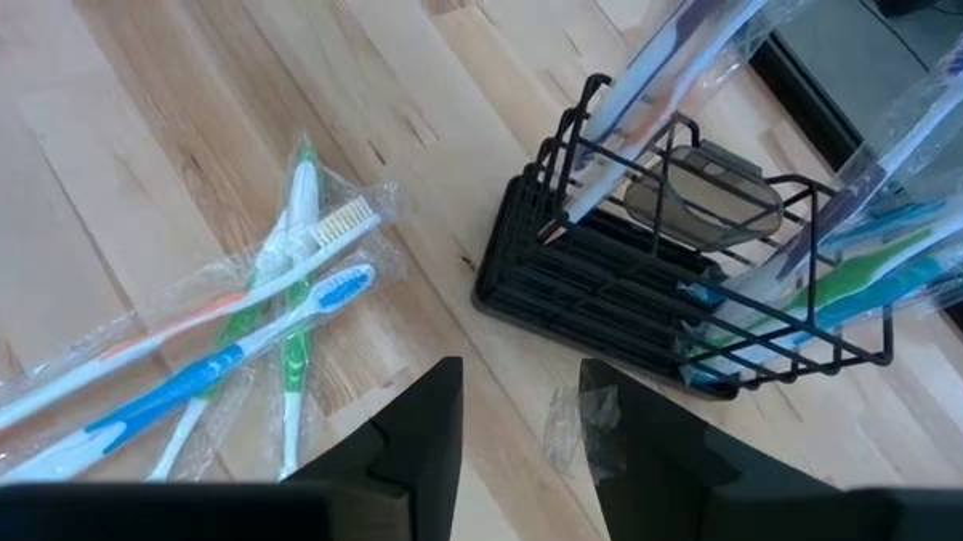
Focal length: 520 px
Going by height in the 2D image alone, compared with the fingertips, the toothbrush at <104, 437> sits lower.
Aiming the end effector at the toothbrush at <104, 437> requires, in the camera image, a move down.
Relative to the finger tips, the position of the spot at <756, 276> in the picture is higher.
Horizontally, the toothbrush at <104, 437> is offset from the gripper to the left.
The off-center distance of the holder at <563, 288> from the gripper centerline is 3cm right.
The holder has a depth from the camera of 23cm.
